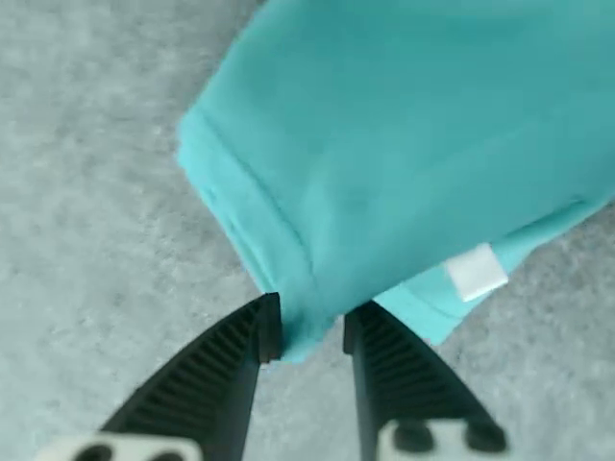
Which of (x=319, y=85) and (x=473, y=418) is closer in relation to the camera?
(x=473, y=418)

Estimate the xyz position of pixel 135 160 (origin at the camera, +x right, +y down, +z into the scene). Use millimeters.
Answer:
(-73, -29, 195)

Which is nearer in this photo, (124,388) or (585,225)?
(585,225)

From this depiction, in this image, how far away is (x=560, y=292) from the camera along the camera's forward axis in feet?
0.610

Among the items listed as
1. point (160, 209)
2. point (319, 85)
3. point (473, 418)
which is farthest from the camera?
point (160, 209)

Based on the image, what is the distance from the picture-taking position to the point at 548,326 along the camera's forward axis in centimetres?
19.2

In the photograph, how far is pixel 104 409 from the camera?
0.256 m

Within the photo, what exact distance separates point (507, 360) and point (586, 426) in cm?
5.4

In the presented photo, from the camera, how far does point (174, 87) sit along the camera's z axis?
7.10 inches

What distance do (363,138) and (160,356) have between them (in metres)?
0.164

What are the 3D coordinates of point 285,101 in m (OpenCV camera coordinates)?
(-0.004, -0.043, 0.149)

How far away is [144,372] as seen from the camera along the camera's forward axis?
24.2 cm

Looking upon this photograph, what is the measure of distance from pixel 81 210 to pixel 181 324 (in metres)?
0.074

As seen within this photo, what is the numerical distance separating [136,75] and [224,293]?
4.15 inches

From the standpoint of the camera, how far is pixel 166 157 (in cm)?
19.2

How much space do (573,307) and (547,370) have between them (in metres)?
0.033

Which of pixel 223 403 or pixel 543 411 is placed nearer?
pixel 223 403

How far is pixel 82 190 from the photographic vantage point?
205 millimetres

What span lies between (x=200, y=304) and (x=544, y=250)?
0.158 metres

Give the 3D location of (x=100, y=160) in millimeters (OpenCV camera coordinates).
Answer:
(-89, -29, 198)

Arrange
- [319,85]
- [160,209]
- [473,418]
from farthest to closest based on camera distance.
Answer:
[160,209]
[319,85]
[473,418]

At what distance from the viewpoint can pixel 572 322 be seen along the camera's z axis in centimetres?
19.0

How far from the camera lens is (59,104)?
0.190m
